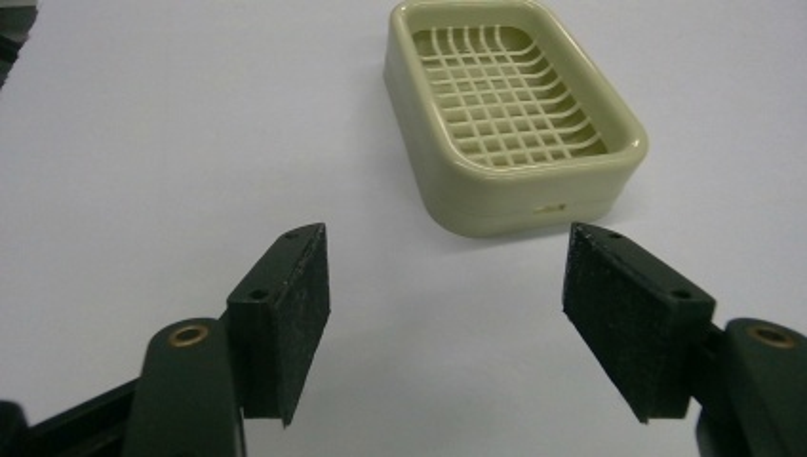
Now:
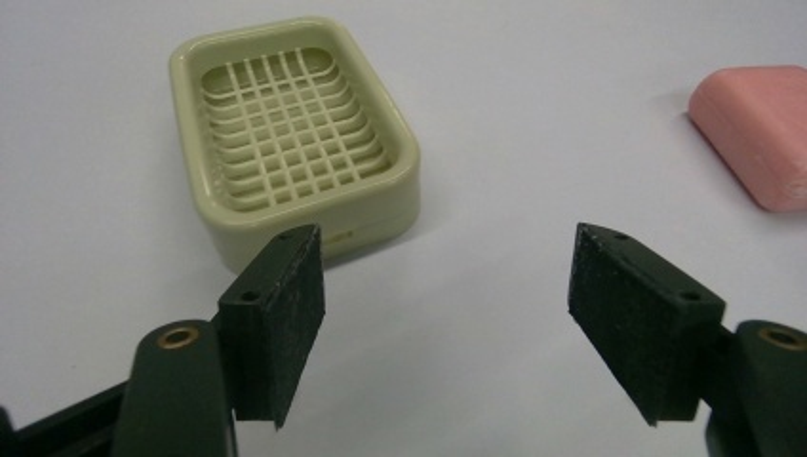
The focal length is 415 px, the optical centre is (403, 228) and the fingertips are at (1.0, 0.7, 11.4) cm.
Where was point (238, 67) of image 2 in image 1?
[440, 34]
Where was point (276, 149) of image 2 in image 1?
[487, 115]
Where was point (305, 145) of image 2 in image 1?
[513, 117]
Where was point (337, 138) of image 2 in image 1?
[543, 115]
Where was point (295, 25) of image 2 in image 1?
[504, 2]
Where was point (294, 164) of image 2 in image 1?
[505, 132]
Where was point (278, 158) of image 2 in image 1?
[490, 125]
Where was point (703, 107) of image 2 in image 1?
out of view
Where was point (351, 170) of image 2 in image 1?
[561, 147]
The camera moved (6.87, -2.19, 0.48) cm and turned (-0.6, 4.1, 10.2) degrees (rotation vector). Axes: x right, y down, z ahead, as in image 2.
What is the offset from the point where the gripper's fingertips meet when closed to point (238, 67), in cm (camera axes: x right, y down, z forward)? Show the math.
Match in image 1: (440, 34)
Lens distortion: small
With the camera's turn undone = (440, 34) rotated by (0.6, -4.1, -10.2) degrees = (375, 28)
Disparity in x = 375 - 238 = 137 px
Pixels from centre = 375 - 403 = -28 px
Depth = (focal length * move right - pixels from centre * move ahead) / disparity = (415 * 6.87 - (-28) * 0.48) / 137 = (2851.05 - (-13.44)) / 137 = 2864.49 / 137 = 20.9 cm
Right of the camera = (x - centre x) * depth / focal length = (238 - 403) * 20.9 / 415 = -8.3 cm
Down from the camera = (y - centre y) * depth / focal length = (67 - 228) * 20.9 / 415 = -8.1 cm
Offset = (right, down, depth) - fingertips = (-8.3, -8.1, 20.9) - (1.0, 0.7, 11.4) = (-9.3, -8.8, 9.5) cm
If I closed now, would that point be between the fingertips? no
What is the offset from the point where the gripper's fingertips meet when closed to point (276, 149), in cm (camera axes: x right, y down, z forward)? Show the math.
Match in image 1: (487, 115)
Lens distortion: small
With the camera's turn undone = (487, 115) rotated by (0.6, -4.1, -10.2) degrees = (435, 101)
Disparity in x = 435 - 276 = 159 px
Pixels from centre = 435 - 403 = 32 px
Depth = (focal length * move right - pixels from centre * move ahead) / disparity = (415 * 6.87 - 32 * 0.48) / 159 = (2851.05 - 15.36) / 159 = 2835.69 / 159 = 17.8 cm
Right of the camera = (x - centre x) * depth / focal length = (276 - 403) * 17.8 / 415 = -5.4 cm
Down from the camera = (y - centre y) * depth / focal length = (149 - 228) * 17.8 / 415 = -3.4 cm
Offset = (right, down, depth) - fingertips = (-5.4, -3.4, 17.8) - (1.0, 0.7, 11.4) = (-6.4, -4.1, 6.4) cm
If I closed now, would that point be between the fingertips? no
